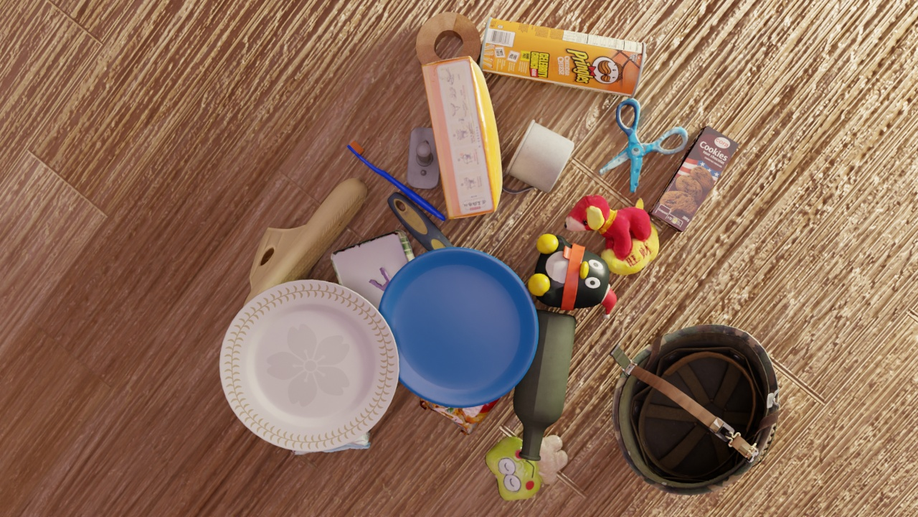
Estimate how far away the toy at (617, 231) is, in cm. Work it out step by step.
Edges: (566, 229), (656, 229)
Physical size parallel to the image plane ≈ 12.6 cm
Size in pixels = 656 - 566 = 90 px
Focal length ≈ 660 px
Distance = focal length · physical size / size in pixels = 660 · 12.6 / 90 = 92.4 cm
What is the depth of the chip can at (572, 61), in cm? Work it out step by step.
Edges: (482, 43), (642, 70)
Physical size parallel to the image plane ≈ 22.5 cm
Size in pixels = √((642 - 482)² + (70 - 43)²) = 162 px
Distance = focal length · physical size / size in pixels = 660 · 22.5 / 162 = 91.7 cm
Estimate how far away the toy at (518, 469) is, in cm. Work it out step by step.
Edges: (485, 460), (567, 460)
Physical size parallel to the image plane ≈ 12.0 cm
Size in pixels = 567 - 485 = 82 px
Distance = focal length · physical size / size in pixels = 660 · 12.0 / 82 = 96.6 cm
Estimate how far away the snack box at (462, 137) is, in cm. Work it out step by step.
Edges: (452, 58), (479, 215)
Physical size parallel to the image plane ≈ 21.3 cm
Size in pixels = √((479 - 452)² + (215 - 58)²) = 159 px
Distance = focal length · physical size / size in pixels = 660 · 21.3 / 159 = 88.4 cm
